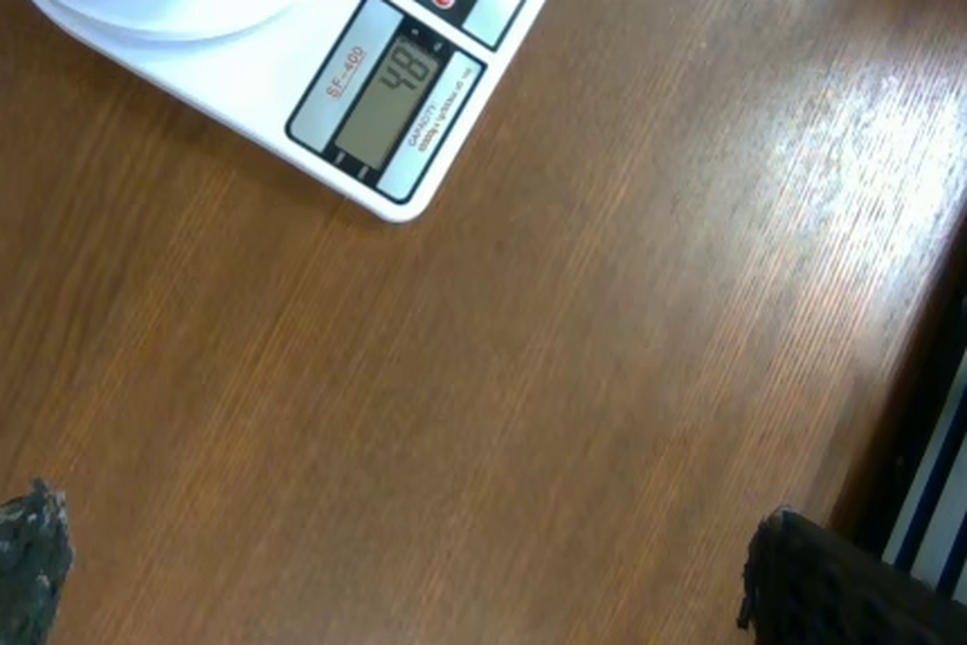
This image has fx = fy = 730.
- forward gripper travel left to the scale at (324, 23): 22.7 cm
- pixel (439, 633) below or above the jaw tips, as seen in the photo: Below
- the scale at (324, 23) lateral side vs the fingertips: Left
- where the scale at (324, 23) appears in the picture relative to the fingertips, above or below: Above
